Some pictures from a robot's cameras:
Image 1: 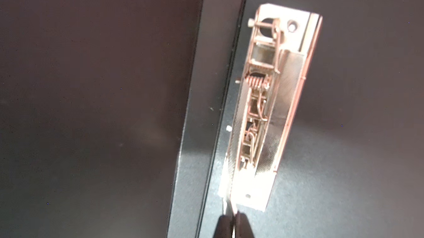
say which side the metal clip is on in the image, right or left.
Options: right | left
right

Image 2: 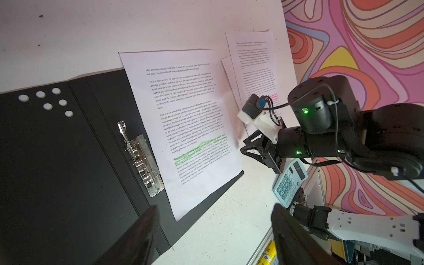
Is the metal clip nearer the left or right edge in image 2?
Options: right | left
left

